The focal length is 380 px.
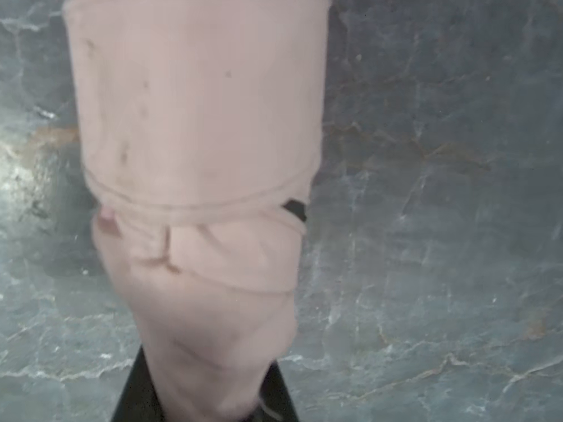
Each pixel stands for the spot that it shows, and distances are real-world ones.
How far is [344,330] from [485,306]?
0.069 metres

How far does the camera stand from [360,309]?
6.78 inches

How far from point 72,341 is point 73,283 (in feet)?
0.073

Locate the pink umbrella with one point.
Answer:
[199, 88]

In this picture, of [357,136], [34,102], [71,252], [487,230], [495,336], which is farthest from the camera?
[495,336]

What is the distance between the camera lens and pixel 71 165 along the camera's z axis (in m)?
0.102

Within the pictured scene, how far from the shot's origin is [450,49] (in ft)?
0.452

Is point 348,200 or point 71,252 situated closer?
point 71,252

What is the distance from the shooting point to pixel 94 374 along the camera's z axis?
0.136 m

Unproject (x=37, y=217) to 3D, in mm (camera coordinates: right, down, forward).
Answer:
(-75, 2, 105)

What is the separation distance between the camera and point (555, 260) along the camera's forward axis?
0.205 m

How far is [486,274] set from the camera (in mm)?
192

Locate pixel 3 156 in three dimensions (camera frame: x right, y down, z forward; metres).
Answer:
(-0.080, -0.014, 0.093)

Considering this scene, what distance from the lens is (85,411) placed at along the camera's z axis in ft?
0.464

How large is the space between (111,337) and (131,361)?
1.3 centimetres

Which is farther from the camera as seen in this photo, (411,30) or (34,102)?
(411,30)

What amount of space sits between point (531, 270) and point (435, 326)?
0.049 meters

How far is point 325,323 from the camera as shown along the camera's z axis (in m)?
0.168
